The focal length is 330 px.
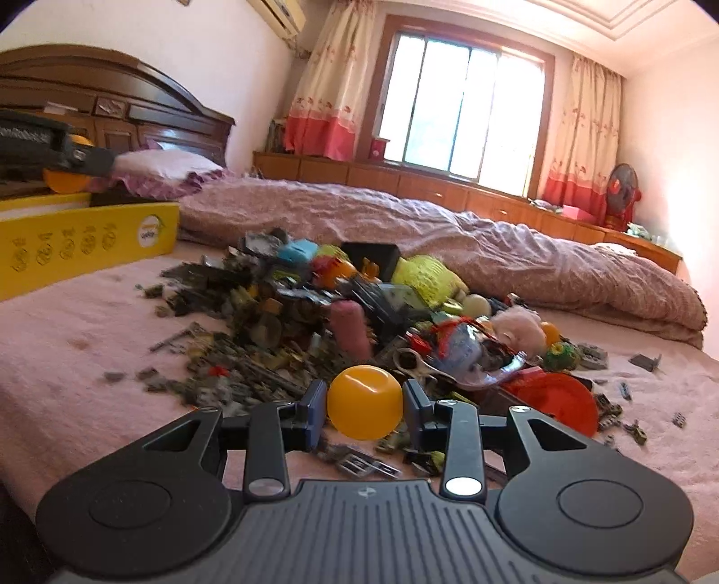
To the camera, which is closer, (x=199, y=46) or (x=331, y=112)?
(x=199, y=46)

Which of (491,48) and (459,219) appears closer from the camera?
(459,219)

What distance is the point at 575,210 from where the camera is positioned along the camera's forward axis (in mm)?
2201

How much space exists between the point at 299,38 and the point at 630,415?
11.513ft

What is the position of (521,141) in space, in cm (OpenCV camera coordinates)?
(144.0, -157.4, 258.3)

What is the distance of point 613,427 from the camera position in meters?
0.244

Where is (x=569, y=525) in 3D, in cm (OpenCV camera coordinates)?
(3.7, 3.9, 4.3)

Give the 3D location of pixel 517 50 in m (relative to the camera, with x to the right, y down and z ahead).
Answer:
(1.440, -2.500, 2.236)

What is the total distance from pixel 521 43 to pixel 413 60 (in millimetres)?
1116

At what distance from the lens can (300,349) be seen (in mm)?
270

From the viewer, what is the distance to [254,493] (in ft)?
0.182

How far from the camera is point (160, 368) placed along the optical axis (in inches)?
8.72

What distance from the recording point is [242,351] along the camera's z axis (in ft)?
0.886

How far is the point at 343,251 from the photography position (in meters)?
0.483

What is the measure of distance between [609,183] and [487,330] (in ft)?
9.193

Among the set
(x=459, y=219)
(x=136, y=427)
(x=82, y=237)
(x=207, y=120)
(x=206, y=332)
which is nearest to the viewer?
(x=136, y=427)

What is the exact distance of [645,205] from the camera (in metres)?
1.922

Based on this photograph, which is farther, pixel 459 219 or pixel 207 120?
pixel 207 120

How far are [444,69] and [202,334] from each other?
3295mm

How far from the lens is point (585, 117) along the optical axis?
2.219m

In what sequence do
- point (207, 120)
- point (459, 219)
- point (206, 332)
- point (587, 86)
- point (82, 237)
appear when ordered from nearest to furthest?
point (206, 332) < point (82, 237) < point (459, 219) < point (207, 120) < point (587, 86)

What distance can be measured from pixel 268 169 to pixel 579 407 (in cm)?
273.1

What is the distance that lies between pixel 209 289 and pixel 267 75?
272.0cm
